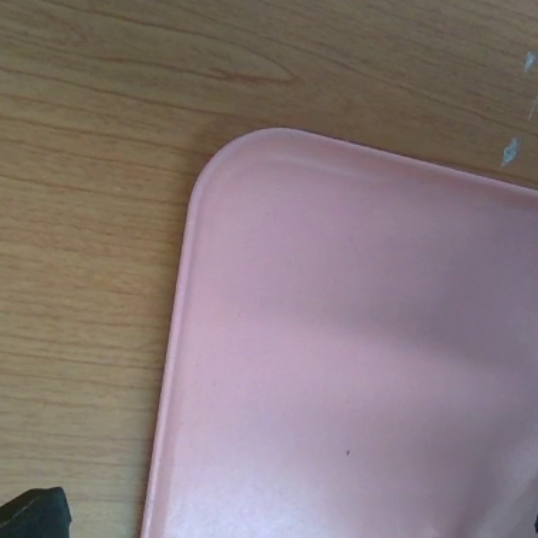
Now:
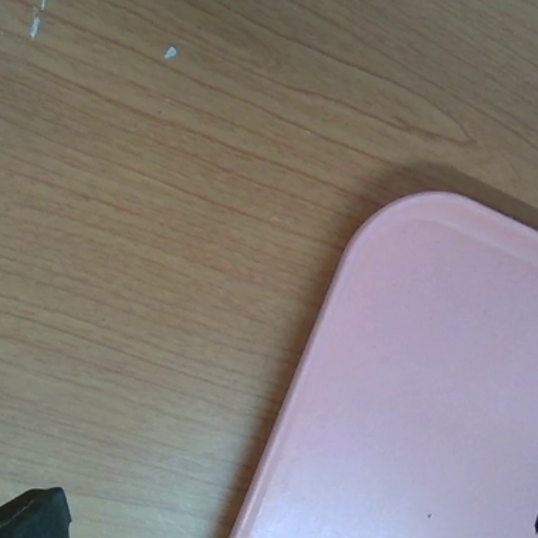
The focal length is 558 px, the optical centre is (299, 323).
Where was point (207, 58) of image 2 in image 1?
[9, 45]
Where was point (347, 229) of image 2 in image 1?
[192, 186]
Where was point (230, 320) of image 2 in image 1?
[96, 297]
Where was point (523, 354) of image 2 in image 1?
[399, 274]
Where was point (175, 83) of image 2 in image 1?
out of view
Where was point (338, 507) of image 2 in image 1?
[253, 462]
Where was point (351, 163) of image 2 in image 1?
[180, 121]
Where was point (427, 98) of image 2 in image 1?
[241, 45]
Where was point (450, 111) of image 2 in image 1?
[267, 53]
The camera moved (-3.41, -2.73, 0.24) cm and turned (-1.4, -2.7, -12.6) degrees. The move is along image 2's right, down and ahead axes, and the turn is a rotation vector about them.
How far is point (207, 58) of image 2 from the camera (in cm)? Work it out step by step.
In image 1: (9, 45)
Lens distortion: small
Corrected for the turn = (9, 45) rotated by (1.4, 2.7, 12.6) degrees = (106, -20)
Disparity in x = 106 − 207 = -101 px
Pixels from centre = 106 − 299 = -193 px
Depth = (focal length × move right − pixels from centre × move ahead) / disparity = (558 × (-3.41) − (-193) × 0.24) / (-101) = (-1902.78 − (-46.32)) / (-101) = -1856.46 / (-101) = 18.4 cm
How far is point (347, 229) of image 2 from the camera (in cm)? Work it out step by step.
In image 1: (192, 186)
Lens distortion: small
Corrected for the turn = (192, 186) rotated by (1.4, 2.7, 12.6) degrees = (252, 155)
Disparity in x = 252 − 347 = -95 px
Pixels from centre = 252 − 299 = -47 px
Depth = (focal length × move right − pixels from centre × move ahead) / disparity = (558 × (-3.41) − (-47) × 0.24) / (-95) = (-1902.78 − (-11.28)) / (-95) = -1891.5 / (-95) = 19.9 cm
